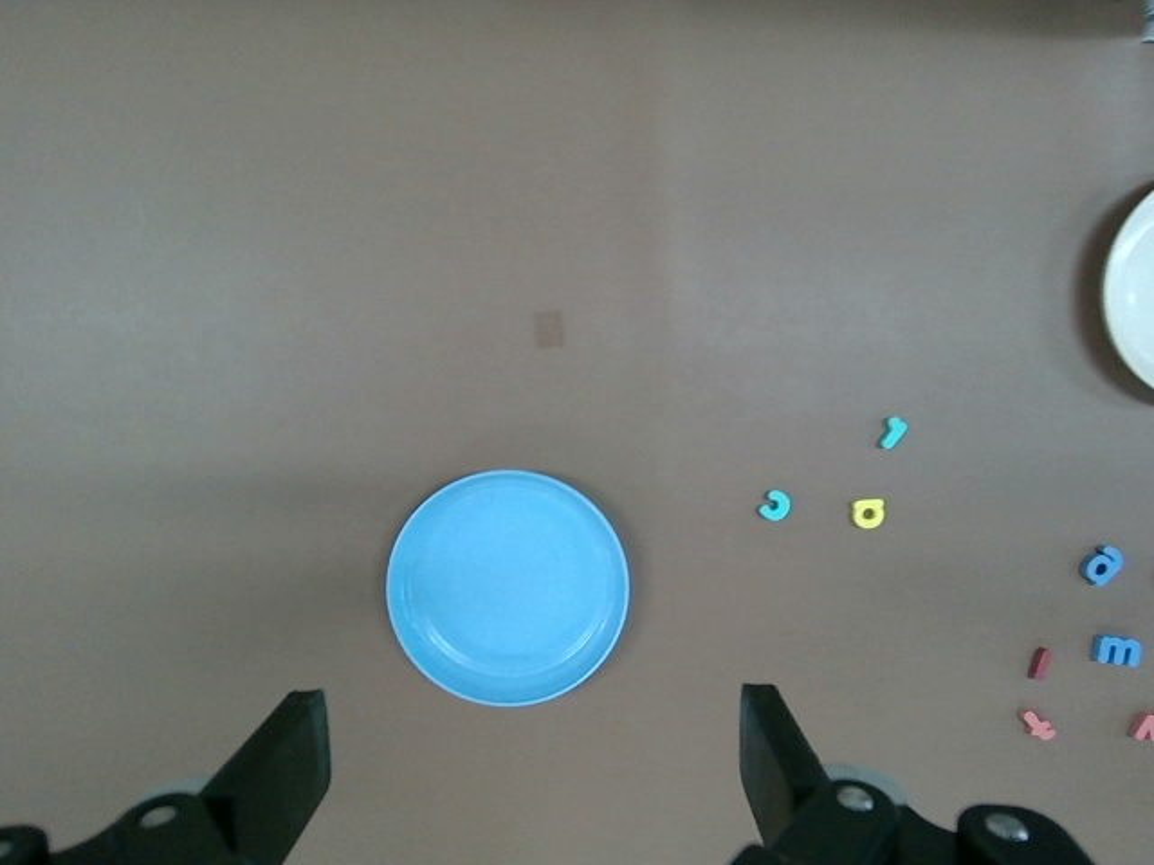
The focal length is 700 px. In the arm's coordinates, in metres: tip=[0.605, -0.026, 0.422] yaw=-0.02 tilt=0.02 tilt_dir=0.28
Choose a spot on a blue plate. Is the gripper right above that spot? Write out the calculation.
Blue plate: at (507, 586)
Where the gripper would land: (563, 472)
Error right in the picture ≈ -0.049 m
Error up in the picture ≈ -0.095 m
Picture right, in the arm's axes = (cos(yaw), sin(yaw)) = (cos(-0.02), sin(-0.02)) = (1.000, -0.020)
Picture up, in the arm's axes = (-sin(yaw), cos(yaw)) = (0.020, 1.000)
Move = error right * picture right + error up * picture up = -0.049 * (1.000, -0.020) + (-0.095) * (0.020, 1.000) = (-0.051, -0.094) m
New position = tip + move = (0.605, -0.026) + (-0.051, -0.094) = (0.554, -0.120) m
Distance to move = sqrt((-0.051)^2 + (-0.094)^2) = 0.107 m
Lined up (within 0.02 m)? 0.107 >= 0.02, so no
